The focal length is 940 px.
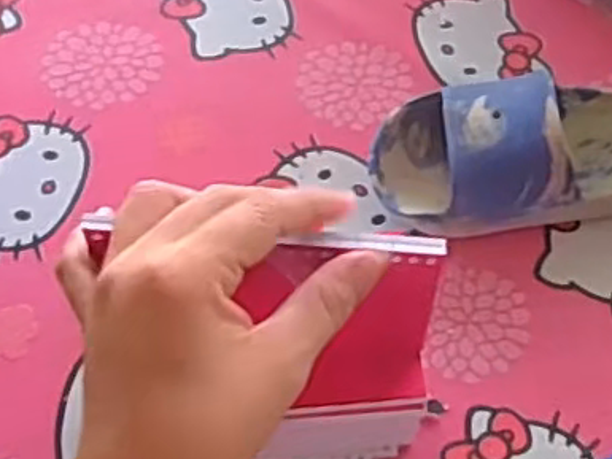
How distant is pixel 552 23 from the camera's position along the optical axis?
0.571 meters

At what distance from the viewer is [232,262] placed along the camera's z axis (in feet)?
0.987

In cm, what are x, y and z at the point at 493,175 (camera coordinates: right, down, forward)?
(9.6, -2.8, 47.2)

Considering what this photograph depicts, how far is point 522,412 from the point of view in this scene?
1.490 ft

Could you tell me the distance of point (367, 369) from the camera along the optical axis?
39.3cm

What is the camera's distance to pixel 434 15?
572 mm

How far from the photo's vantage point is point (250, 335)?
30.1 centimetres

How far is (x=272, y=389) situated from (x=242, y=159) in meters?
0.238

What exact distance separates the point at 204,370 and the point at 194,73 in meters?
0.297

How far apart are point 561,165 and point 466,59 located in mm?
122

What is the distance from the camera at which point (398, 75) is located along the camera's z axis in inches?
21.70

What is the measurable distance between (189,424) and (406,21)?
35.2cm

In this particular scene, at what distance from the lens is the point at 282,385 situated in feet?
1.007

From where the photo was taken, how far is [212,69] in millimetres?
555

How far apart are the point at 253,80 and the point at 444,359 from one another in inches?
7.90

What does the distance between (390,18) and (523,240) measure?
16.7 cm

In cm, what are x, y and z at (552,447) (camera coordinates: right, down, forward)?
(11.8, 10.4, 44.6)

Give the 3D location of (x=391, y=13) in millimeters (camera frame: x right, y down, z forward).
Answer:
(53, -135, 573)
